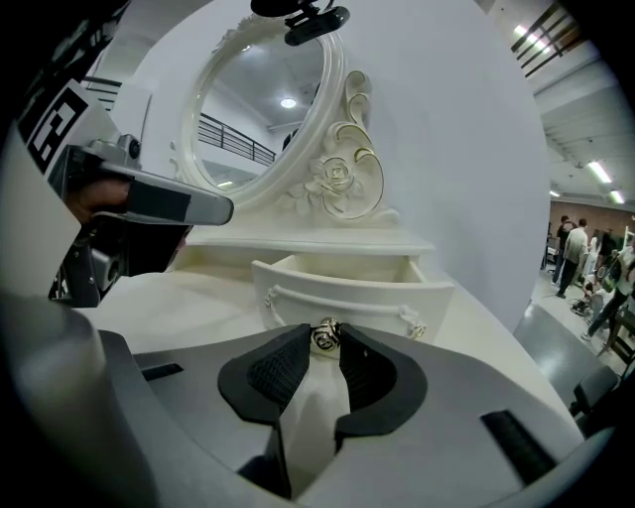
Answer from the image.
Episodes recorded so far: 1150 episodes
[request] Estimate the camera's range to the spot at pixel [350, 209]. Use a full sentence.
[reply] The distance from the camera to the spot at pixel [350, 209] is 26.1 centimeters.
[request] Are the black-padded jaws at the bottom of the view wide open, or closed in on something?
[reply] Closed on something
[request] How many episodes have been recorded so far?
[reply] 1150 episodes have been recorded so far.
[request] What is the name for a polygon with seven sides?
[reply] A heptagon
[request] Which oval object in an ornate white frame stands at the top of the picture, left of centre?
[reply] A mirror
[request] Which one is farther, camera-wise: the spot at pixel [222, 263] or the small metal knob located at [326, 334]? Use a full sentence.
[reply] Seen from the camera, of the spot at pixel [222, 263] and the small metal knob located at [326, 334] the further one is the spot at pixel [222, 263].
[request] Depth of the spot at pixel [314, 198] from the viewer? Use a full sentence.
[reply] Looking through the camera, the spot at pixel [314, 198] is about 27.7 centimeters away.
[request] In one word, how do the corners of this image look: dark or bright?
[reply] Dark
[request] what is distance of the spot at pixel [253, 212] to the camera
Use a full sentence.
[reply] The spot at pixel [253, 212] appears at a camera distance of 31.7 centimeters.
